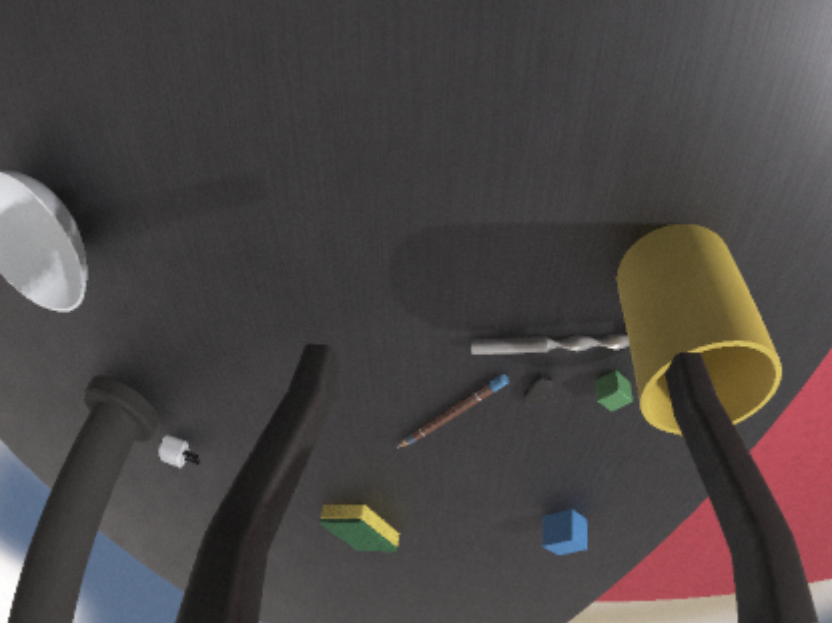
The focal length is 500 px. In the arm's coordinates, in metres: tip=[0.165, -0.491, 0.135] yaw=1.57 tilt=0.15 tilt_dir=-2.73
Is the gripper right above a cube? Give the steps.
Cube: at (612, 391)
Going straight down, the gripper lands at: (512, 171)
Error right in the image ≈ 0.077 m
Error up in the image ≈ -0.143 m
Image right, in the arm's axes = (cos(yaw), sin(yaw)) = (cos(1.57), sin(1.57)) = (0.001, 1.000)
Image up, in the arm's axes = (-sin(yaw), cos(yaw)) = (-1.000, 0.001)
Move = error right × image right + error up × image up = 0.077 × (0.001, 1.000) + (-0.143) × (-1.000, 0.001) = (0.143, 0.077) m
Target = tip + move = (0.165, -0.491) + (0.143, 0.077) = (0.308, -0.414) m
Distance to move = √(0.143² + 0.077²) = 0.162 m
Lined up (within 0.02 m)? 0.162 ≥ 0.02, so no
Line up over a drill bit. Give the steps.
Drill bit: at (544, 343)
Going straight down, the gripper lands at: (512, 171)
Error right in the image ≈ 0.028 m
Error up in the image ≈ -0.110 m
Image right, in the arm's axes = (cos(yaw), sin(yaw)) = (cos(1.57), sin(1.57)) = (0.001, 1.000)
Image up, in the arm's axes = (-sin(yaw), cos(yaw)) = (-1.000, 0.001)
Move = error right × image right + error up × image up = 0.028 × (0.001, 1.000) + (-0.110) × (-1.000, 0.001) = (0.110, 0.028) m
Target = tip + move = (0.165, -0.491) + (0.110, 0.028) = (0.275, -0.463) m
Distance to move = √(0.110² + 0.028²) = 0.114 m
Lined up before the move (within 0.02 m)? 0.114 ≥ 0.02, so no
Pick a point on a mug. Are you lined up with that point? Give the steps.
Mug: at (694, 313)
Going straight down, the gripper lands at: (512, 171)
Error right in the image ≈ 0.082 m
Error up in the image ≈ -0.025 m
Image right, in the arm's axes = (cos(yaw), sin(yaw)) = (cos(1.57), sin(1.57)) = (0.001, 1.000)
Image up, in the arm's axes = (-sin(yaw), cos(yaw)) = (-1.000, 0.001)
Move = error right × image right + error up × image up = 0.082 × (0.001, 1.000) + (-0.025) × (-1.000, 0.001) = (0.025, 0.082) m
Target = tip + move = (0.165, -0.491) + (0.025, 0.082) = (0.190, -0.409) m
Distance to move = √(0.025² + 0.082²) = 0.086 m
Lined up (within 0.02 m)? 0.086 ≥ 0.02, so no
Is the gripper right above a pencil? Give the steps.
Pencil: at (458, 409)
Going straight down, the gripper lands at: (512, 171)
Error right in the image ≈ -0.025 m
Error up in the image ≈ -0.187 m
Image right, in the arm's axes = (cos(yaw), sin(yaw)) = (cos(1.57), sin(1.57)) = (0.001, 1.000)
Image up, in the arm's axes = (-sin(yaw), cos(yaw)) = (-1.000, 0.001)
Move = error right × image right + error up × image up = -0.025 × (0.001, 1.000) + (-0.187) × (-1.000, 0.001) = (0.187, -0.025) m
Target = tip + move = (0.165, -0.491) + (0.187, -0.025) = (0.352, -0.516) m
Distance to move = √(0.187² + (-0.025)²) = 0.189 m
Lined up (within 0.02 m)? 0.189 ≥ 0.02, so no
